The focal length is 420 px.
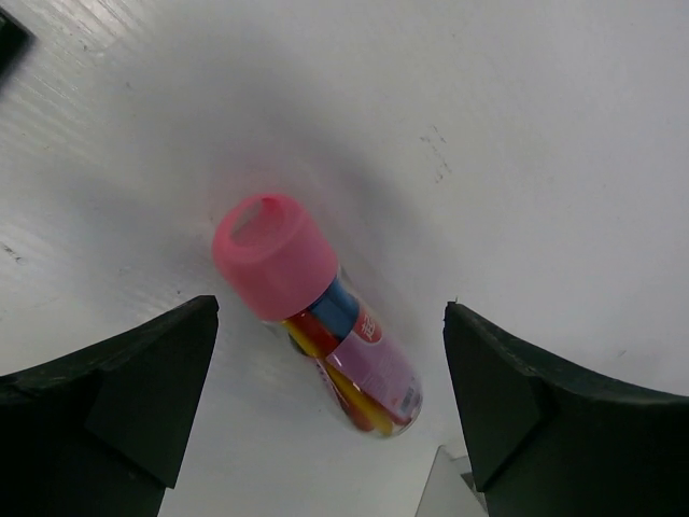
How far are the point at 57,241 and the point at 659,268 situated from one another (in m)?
0.381

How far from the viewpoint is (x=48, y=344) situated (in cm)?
17.3

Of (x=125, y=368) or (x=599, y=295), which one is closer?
(x=125, y=368)

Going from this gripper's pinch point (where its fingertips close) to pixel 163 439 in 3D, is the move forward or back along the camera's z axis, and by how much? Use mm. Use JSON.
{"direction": "back", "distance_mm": 42}

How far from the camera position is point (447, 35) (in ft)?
0.602

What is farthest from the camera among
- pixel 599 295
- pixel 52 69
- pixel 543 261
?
pixel 599 295

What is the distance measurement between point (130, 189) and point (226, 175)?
0.037 m

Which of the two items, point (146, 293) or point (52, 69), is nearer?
point (52, 69)

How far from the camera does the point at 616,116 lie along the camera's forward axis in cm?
23.9

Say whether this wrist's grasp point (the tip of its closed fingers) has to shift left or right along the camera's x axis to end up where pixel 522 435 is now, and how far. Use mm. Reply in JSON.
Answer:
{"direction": "right", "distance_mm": 40}

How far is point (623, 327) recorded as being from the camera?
329mm

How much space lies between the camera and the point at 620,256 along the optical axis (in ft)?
0.957

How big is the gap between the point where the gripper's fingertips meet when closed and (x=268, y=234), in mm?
35

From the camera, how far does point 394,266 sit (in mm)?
223

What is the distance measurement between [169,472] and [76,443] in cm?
4.5

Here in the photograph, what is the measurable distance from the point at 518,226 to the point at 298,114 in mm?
145

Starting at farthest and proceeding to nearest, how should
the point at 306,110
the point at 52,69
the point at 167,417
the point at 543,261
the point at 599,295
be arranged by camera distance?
the point at 599,295 > the point at 543,261 > the point at 306,110 > the point at 52,69 > the point at 167,417

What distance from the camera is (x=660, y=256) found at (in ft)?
1.016

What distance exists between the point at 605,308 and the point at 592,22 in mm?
197

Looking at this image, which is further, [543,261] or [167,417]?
[543,261]

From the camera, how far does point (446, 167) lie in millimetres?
210

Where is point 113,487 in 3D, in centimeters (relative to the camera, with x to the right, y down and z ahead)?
(-4.8, 4.6, 8.6)

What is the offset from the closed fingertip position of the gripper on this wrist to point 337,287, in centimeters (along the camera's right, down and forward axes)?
(0.3, -0.6, 2.6)

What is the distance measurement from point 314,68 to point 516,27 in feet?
0.328

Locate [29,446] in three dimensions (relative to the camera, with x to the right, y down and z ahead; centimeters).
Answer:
(-4.7, 2.8, 6.3)

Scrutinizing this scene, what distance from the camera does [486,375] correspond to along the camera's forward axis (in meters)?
0.102

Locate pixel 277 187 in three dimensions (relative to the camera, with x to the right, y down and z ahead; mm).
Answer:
(-29, -32, 183)
